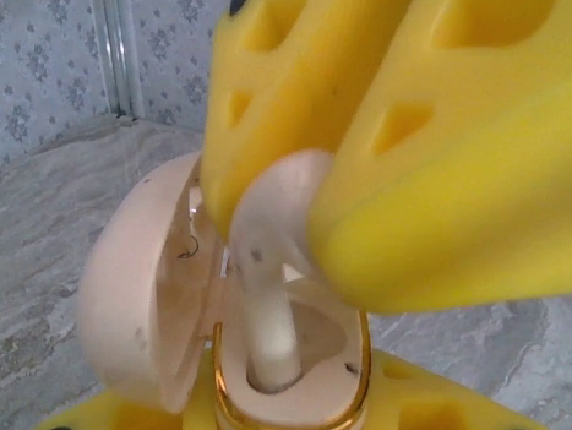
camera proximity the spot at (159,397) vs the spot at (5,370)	the spot at (159,397)
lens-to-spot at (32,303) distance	42 cm
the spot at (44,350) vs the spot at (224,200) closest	the spot at (224,200)
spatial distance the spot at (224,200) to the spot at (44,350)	39 cm
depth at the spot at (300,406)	6 cm
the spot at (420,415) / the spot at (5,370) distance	38 cm
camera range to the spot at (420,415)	7 cm
